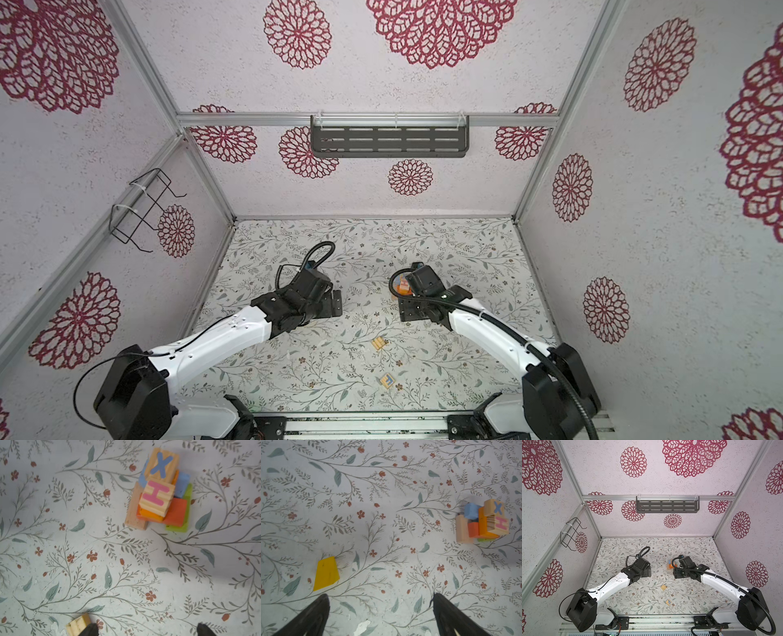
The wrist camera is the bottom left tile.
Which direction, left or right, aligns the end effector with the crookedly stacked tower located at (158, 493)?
right
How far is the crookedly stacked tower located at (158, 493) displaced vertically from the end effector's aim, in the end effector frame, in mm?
up by 73 millimeters
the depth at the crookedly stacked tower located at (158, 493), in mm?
146 millimeters
